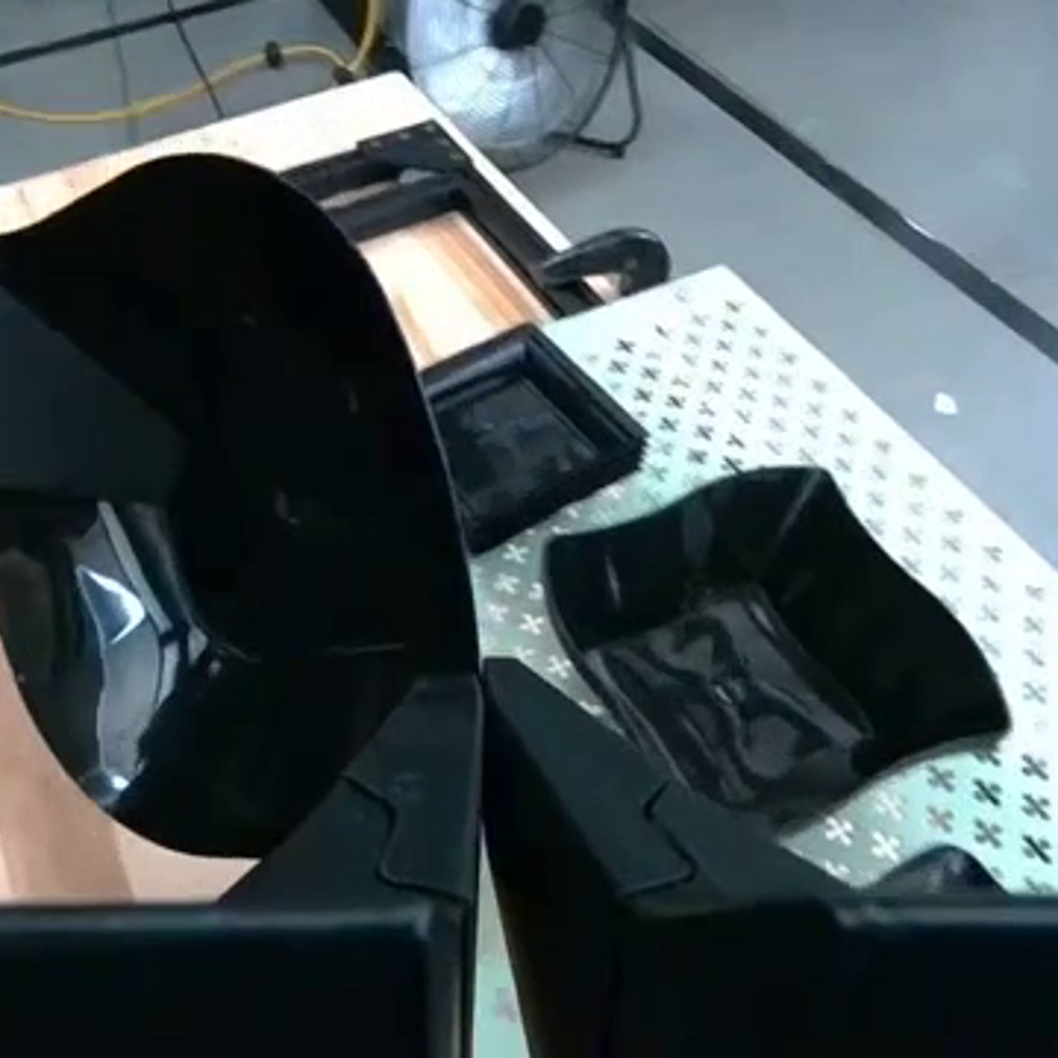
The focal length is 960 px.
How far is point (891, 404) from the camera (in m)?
1.695
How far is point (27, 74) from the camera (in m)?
2.552
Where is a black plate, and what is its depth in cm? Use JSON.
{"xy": [539, 436], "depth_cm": 29.7}
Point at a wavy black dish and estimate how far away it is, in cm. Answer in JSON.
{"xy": [780, 662], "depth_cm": 25.2}
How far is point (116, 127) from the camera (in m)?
2.369
